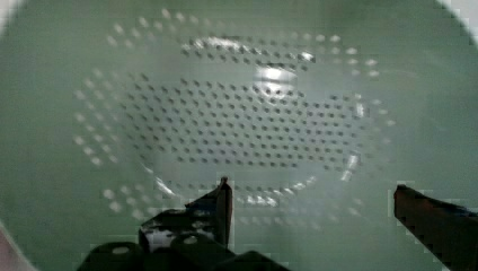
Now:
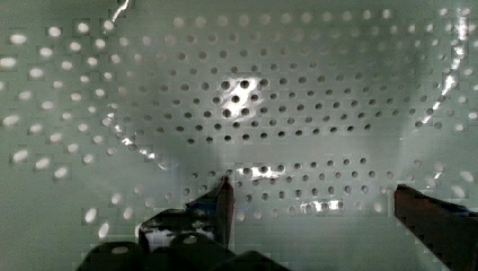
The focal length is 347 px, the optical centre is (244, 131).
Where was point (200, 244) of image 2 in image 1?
on the gripper
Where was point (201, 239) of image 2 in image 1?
on the gripper
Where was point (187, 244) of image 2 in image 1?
on the gripper
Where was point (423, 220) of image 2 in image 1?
on the gripper
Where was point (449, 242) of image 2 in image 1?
on the gripper
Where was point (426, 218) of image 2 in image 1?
on the gripper
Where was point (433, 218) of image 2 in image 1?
on the gripper
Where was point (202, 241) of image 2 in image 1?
on the gripper
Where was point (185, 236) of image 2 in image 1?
on the gripper
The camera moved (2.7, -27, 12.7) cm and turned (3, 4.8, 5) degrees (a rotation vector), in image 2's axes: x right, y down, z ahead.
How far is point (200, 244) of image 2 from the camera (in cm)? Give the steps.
Same point in image 1: it moves with the camera, so can't triangulate
Depth: about 10.0 cm
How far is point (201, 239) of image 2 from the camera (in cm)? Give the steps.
Same point in image 1: it moves with the camera, so can't triangulate
Depth: about 10.3 cm
